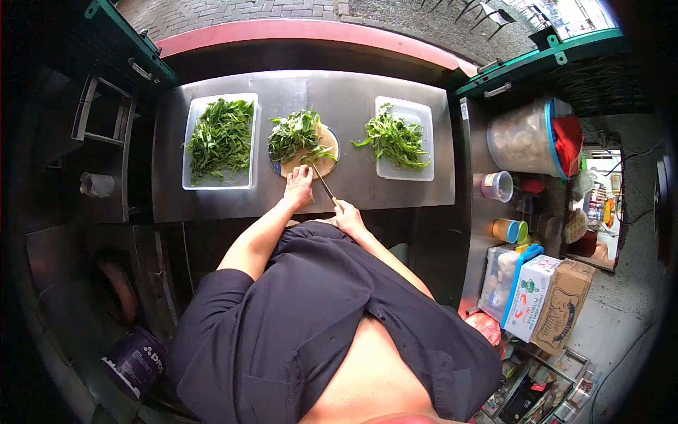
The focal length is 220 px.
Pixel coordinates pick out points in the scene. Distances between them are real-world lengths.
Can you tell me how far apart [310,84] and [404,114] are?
0.41 metres

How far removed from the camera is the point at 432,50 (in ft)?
2.74

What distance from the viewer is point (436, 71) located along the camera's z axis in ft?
3.43

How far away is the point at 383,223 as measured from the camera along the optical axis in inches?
65.45

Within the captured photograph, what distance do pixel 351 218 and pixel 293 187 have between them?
0.22 metres

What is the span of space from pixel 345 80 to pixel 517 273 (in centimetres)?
119.7

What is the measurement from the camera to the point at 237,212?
83.5 centimetres

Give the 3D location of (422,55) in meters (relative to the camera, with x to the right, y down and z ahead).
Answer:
(0.415, -0.798, 0.842)

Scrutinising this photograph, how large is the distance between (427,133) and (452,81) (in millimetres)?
616

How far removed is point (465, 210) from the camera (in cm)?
101.0

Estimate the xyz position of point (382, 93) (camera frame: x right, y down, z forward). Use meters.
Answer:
(0.188, -0.535, 0.868)

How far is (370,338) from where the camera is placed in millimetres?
205

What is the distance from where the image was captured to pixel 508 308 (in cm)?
78.1

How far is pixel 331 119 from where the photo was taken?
78.9 centimetres

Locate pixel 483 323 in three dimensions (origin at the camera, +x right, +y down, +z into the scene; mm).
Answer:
(816, 645, 921)

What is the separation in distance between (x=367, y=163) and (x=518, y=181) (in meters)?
0.93

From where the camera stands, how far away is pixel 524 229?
0.93m

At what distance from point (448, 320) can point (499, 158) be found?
102.7cm
